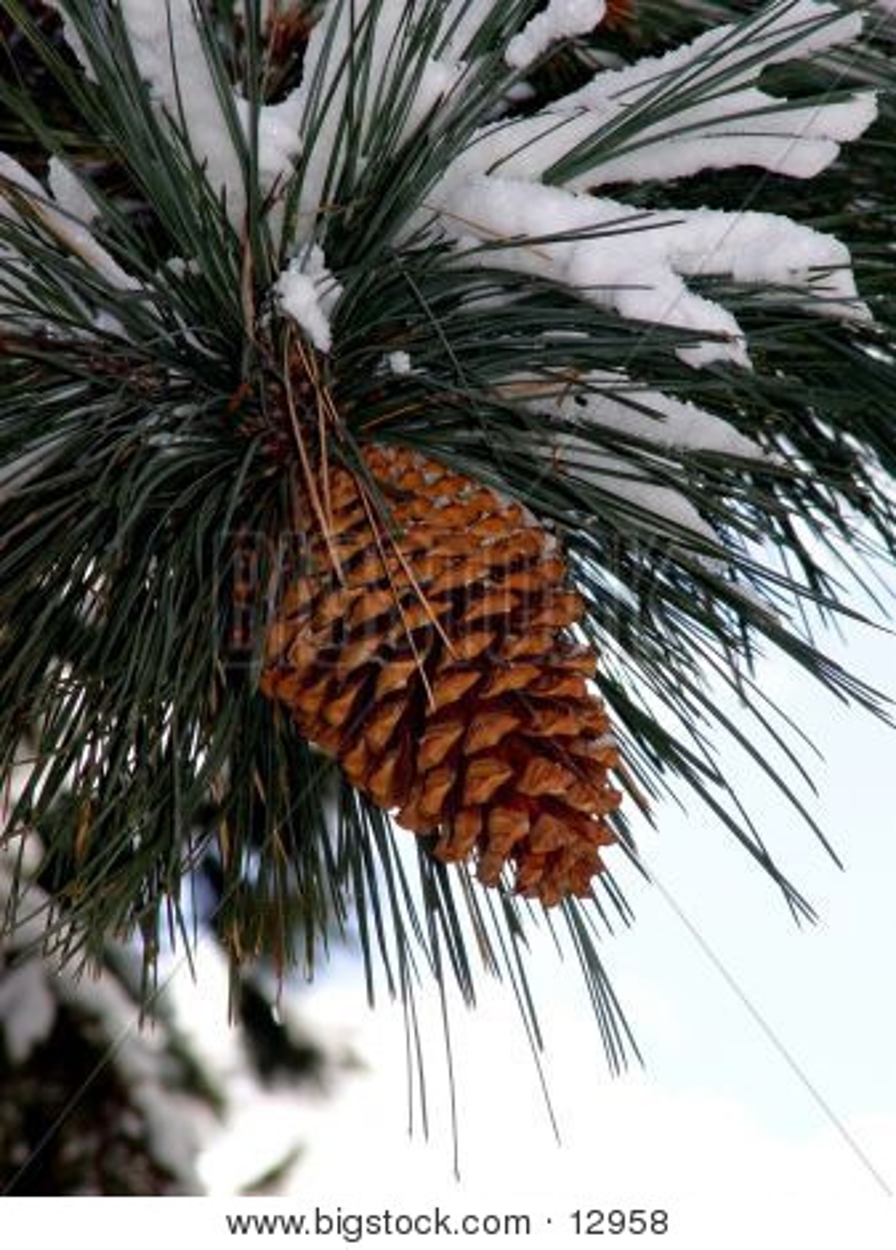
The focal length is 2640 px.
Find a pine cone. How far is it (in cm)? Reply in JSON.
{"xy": [448, 674], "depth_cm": 60.3}
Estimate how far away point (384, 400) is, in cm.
62.1
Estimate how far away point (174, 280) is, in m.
0.604
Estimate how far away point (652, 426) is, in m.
0.633
